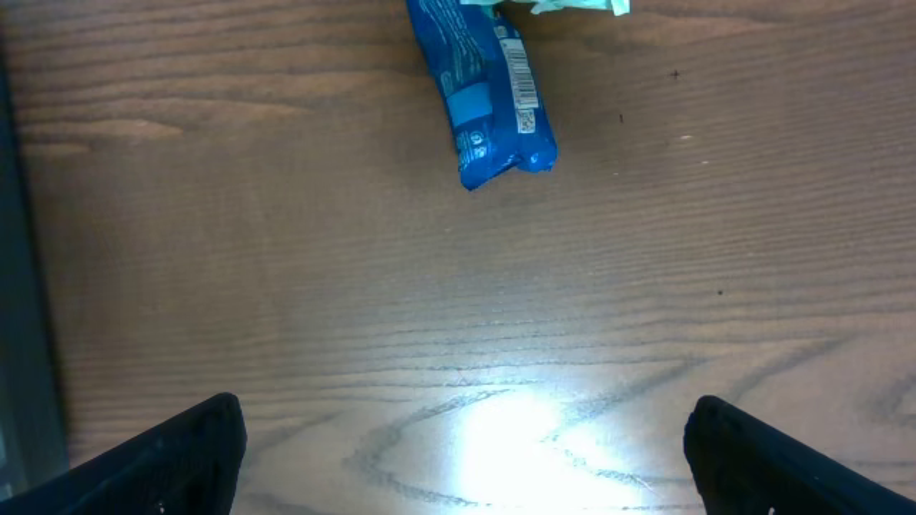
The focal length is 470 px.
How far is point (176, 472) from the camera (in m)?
0.08
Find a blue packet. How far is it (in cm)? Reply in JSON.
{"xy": [468, 40], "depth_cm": 23.3}
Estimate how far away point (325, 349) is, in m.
0.28
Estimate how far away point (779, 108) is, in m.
0.26
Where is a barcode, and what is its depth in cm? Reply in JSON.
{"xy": [513, 50], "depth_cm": 23.2}
